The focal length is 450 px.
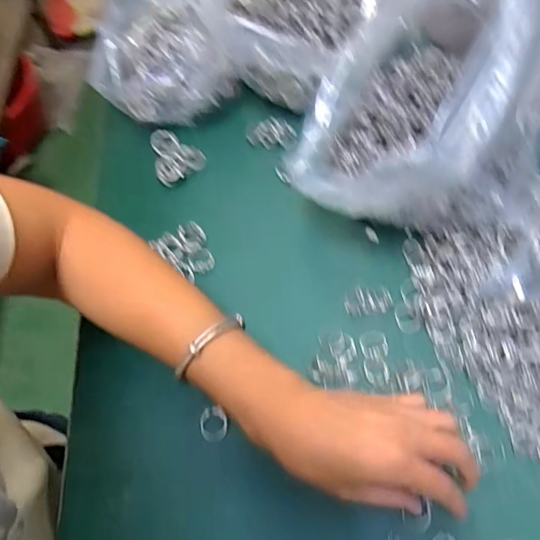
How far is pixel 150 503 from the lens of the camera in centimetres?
33.3

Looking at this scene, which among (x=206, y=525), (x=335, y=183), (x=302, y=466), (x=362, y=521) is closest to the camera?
(x=302, y=466)

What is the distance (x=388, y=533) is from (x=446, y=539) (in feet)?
0.14

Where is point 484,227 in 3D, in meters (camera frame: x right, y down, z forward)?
(0.191, -0.038, 0.392)

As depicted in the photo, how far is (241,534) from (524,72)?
0.38 meters

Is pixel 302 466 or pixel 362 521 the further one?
pixel 362 521

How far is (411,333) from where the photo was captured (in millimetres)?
378

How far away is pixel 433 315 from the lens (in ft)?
1.21

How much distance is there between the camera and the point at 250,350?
29.7 centimetres

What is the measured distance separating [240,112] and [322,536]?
0.41m

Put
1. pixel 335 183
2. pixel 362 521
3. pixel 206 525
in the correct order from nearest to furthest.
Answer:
pixel 362 521 < pixel 206 525 < pixel 335 183

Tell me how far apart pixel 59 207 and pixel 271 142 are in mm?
239

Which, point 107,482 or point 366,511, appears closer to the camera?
point 366,511

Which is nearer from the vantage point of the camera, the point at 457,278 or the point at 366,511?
the point at 366,511

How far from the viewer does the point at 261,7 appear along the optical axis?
514 mm

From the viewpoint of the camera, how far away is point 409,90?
0.40 metres

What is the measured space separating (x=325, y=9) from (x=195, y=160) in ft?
0.65

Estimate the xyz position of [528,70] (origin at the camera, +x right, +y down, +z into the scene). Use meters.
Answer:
(0.172, -0.131, 0.301)

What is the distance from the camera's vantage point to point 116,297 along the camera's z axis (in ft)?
1.04

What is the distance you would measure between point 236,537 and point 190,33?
468mm

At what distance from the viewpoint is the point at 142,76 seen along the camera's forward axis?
487 mm

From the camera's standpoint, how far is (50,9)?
1678 millimetres

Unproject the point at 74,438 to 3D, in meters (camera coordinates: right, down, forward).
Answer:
(-0.142, 0.125, 0.339)
